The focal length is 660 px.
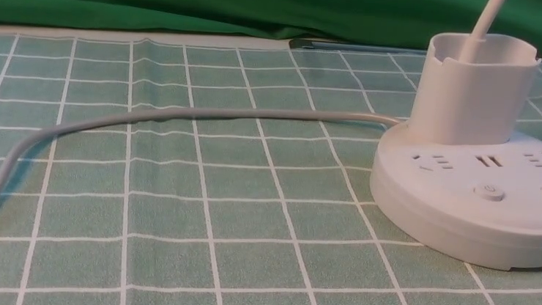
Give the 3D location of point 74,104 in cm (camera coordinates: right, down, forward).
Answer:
(-14.2, -3.5, 47.4)

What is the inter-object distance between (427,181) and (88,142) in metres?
0.22

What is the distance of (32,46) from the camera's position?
54.7cm

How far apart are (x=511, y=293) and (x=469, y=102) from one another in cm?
11.8

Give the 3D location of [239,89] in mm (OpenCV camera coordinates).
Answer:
(-25, -50, 530)

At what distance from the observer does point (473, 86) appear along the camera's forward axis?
40.4 centimetres

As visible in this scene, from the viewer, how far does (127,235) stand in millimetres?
357

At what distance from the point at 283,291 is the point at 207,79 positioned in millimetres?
247

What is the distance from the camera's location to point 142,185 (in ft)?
1.31

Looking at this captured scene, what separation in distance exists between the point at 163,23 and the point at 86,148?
0.22 m

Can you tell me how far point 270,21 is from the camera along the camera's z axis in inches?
25.21

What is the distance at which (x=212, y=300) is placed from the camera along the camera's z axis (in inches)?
12.71

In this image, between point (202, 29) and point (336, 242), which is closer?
point (336, 242)

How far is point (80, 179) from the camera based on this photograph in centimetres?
39.6

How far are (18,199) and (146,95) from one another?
6.07 inches

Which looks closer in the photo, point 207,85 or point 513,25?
point 207,85

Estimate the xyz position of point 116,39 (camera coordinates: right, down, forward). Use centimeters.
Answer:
(-13.6, -10.0, 58.4)

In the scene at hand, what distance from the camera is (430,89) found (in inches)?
16.47

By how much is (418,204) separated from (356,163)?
0.264 feet

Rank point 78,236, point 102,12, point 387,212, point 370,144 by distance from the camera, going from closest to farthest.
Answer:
1. point 78,236
2. point 387,212
3. point 370,144
4. point 102,12

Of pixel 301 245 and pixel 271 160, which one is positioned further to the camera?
pixel 271 160

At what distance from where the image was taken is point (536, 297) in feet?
1.18

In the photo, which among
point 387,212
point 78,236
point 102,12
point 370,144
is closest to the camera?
point 78,236
